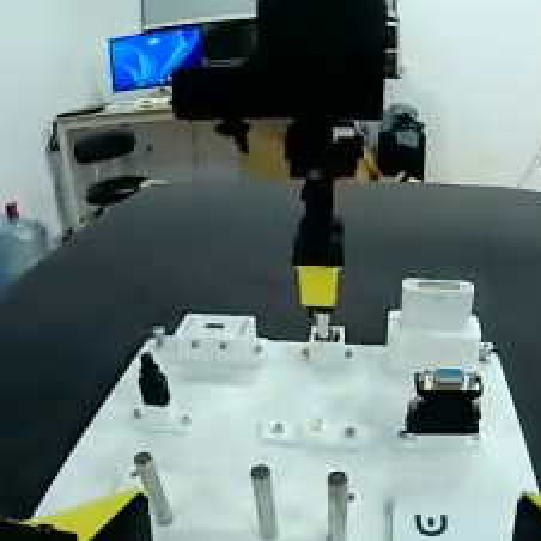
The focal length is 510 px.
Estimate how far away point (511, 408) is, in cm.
29.6
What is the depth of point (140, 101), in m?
2.679
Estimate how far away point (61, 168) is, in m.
2.576
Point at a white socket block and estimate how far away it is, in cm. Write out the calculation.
Pixel: (436, 305)
Edge pixels: (403, 304), (472, 308)
Size in the image = sqrt((472 - 403)**2 + (308 - 304)**2) = 69 px
True size ~ 4.4 cm
Distance from the camera = focal length * true size / size in the image = 510 * 4.4 / 69 = 32.5 cm
